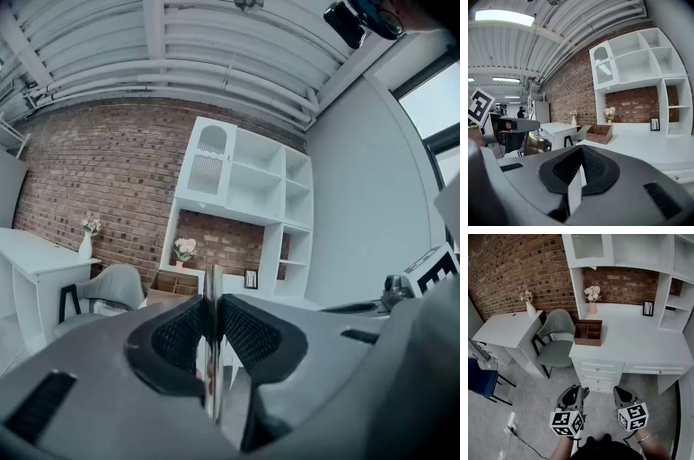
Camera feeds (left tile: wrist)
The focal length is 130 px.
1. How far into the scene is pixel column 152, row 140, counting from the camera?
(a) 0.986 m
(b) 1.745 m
(a)
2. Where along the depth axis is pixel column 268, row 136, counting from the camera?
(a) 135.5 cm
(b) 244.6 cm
(a)
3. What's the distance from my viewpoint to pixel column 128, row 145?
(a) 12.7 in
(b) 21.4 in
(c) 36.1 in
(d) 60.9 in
(c)
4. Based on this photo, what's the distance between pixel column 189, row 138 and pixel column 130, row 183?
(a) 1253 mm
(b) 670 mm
(b)
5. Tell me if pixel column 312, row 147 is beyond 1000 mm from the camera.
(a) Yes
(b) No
(a)
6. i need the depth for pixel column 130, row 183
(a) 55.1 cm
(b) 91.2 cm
(b)
